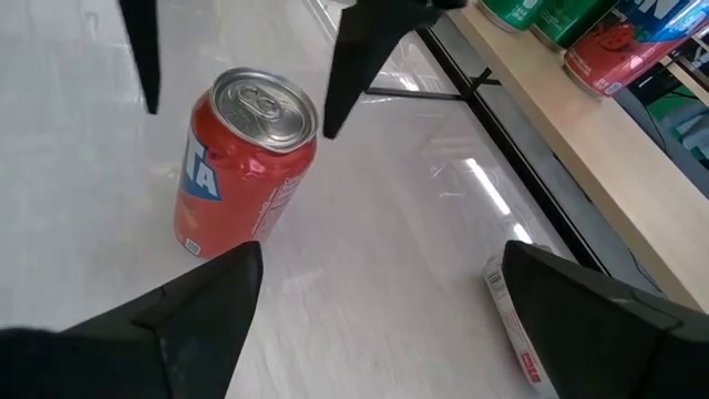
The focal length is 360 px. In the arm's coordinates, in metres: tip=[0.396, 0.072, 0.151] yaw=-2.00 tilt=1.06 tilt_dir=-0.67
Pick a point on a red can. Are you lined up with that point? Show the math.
Red can: at (249, 154)
Spot straight below the gripper: (272, 368)
Offset right in the image ≈ -0.046 m
Offset up in the image ≈ 0.067 m
Image right, in the arm's axes = (cos(yaw), sin(yaw)) = (cos(-2.00), sin(-2.00)) = (-0.416, -0.909)
Image up, in the arm's axes = (-sin(yaw), cos(yaw)) = (0.909, -0.416)
Move = offset right × image right + offset up × image up = -0.046 × (-0.416, -0.909) + 0.067 × (0.909, -0.416) = (0.080, 0.014) m
New position = tip + move = (0.396, 0.072) + (0.080, 0.014) = (0.476, 0.086) m
Distance to move = √(0.080² + 0.014²) = 0.081 m
Lined up (within 0.02 m)? 0.081 ≥ 0.02, so no
